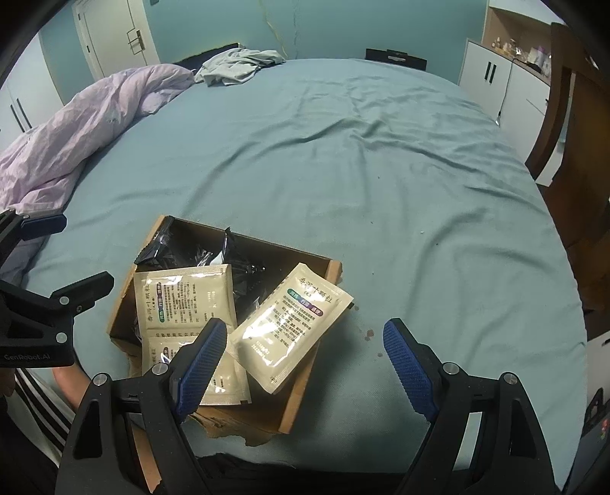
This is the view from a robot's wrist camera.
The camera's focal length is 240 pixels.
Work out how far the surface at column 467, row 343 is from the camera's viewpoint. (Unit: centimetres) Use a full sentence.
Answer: Relative to the camera, the surface at column 467, row 343 sits at a depth of 19.1 cm.
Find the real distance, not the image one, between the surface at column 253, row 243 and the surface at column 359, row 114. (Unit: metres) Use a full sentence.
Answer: The estimated distance from the surface at column 359, row 114 to the surface at column 253, row 243 is 0.375 m.
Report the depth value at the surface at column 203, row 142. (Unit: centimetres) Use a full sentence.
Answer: The surface at column 203, row 142 appears at a camera distance of 38.1 cm.
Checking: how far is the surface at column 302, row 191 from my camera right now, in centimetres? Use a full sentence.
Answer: The surface at column 302, row 191 is at a depth of 29.8 cm.
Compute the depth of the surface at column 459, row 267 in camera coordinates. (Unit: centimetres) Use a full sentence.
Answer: The surface at column 459, row 267 sits 23.2 cm from the camera.
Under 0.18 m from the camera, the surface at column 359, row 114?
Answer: no
